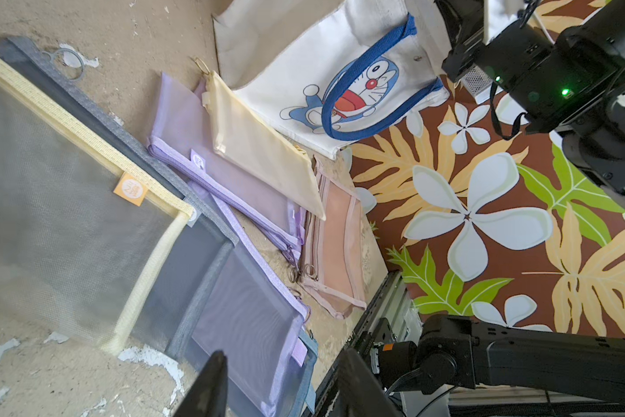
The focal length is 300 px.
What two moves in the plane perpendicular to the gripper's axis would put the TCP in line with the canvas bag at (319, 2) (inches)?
Right: 1.7 inches, then up: 4.9 inches.
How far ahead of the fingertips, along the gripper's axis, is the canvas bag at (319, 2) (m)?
0.351 meters.
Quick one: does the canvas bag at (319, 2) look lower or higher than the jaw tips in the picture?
Higher.
